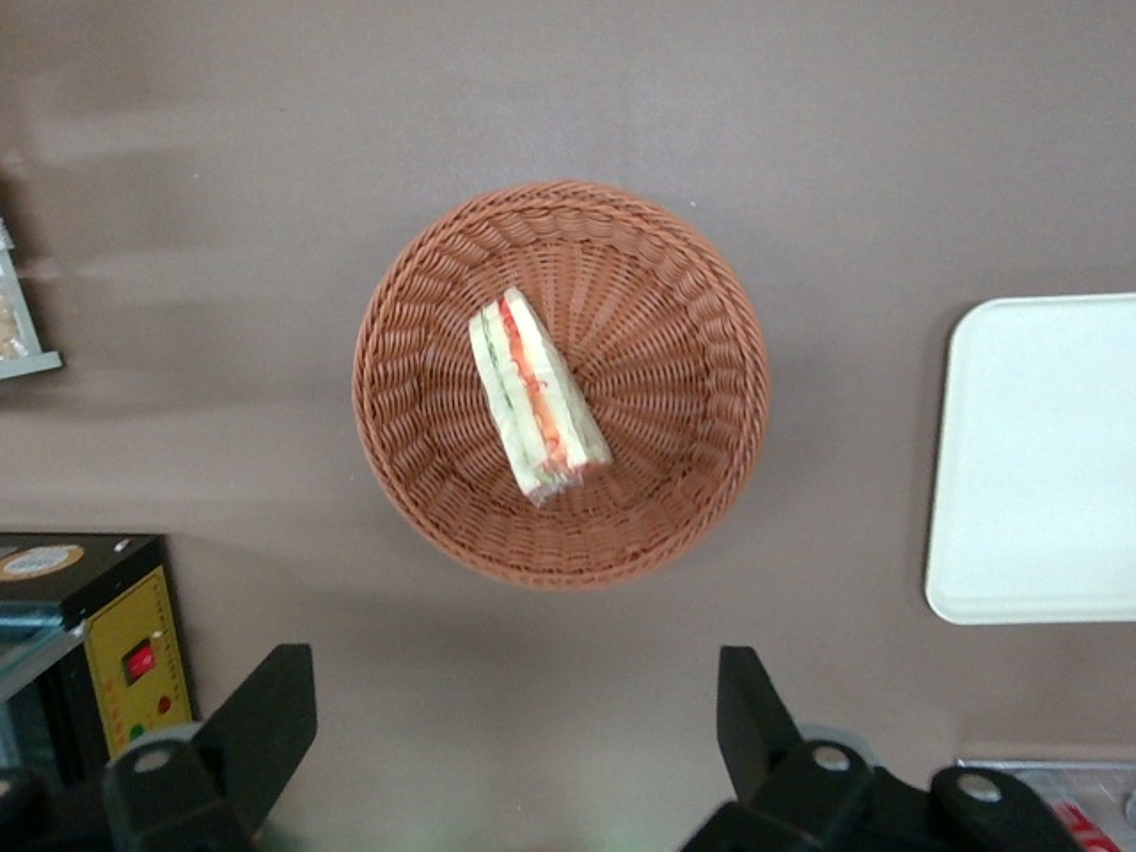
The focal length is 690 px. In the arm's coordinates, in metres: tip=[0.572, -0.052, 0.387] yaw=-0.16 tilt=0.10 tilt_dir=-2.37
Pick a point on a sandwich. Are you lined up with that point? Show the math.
Sandwich: at (533, 400)
Spot straight below the gripper: (577, 405)
Error right in the picture ≈ -0.027 m
Error up in the picture ≈ 0.006 m
Picture right, in the arm's axes = (cos(yaw), sin(yaw)) = (cos(-0.16), sin(-0.16)) = (0.987, -0.159)
Picture up, in the arm's axes = (-sin(yaw), cos(yaw)) = (0.159, 0.987)
Move = error right × picture right + error up × picture up = -0.027 × (0.987, -0.159) + 0.006 × (0.159, 0.987) = (-0.026, 0.010) m
Goal = tip + move = (0.572, -0.052) + (-0.026, 0.010) = (0.546, -0.042) m
Length of the move = √((-0.026)² + 0.010²) = 0.028 m
Lined up (within 0.02 m)? 0.028 ≥ 0.02, so no
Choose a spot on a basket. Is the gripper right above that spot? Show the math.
Basket: at (693, 480)
Spot straight below the gripper: (577, 405)
Error right in the picture ≈ 0.084 m
Error up in the picture ≈ -0.069 m
Picture right, in the arm's axes = (cos(yaw), sin(yaw)) = (cos(-0.16), sin(-0.16)) = (0.987, -0.159)
Picture up, in the arm's axes = (-sin(yaw), cos(yaw)) = (0.159, 0.987)
Move = error right × picture right + error up × picture up = 0.084 × (0.987, -0.159) + (-0.069) × (0.159, 0.987) = (0.072, -0.081) m
Goal = tip + move = (0.572, -0.052) + (0.072, -0.081) = (0.644, -0.133) m
Length of the move = √(0.072² + (-0.081)²) = 0.108 m
Lined up (within 0.02 m)? 0.108 ≥ 0.02, so no
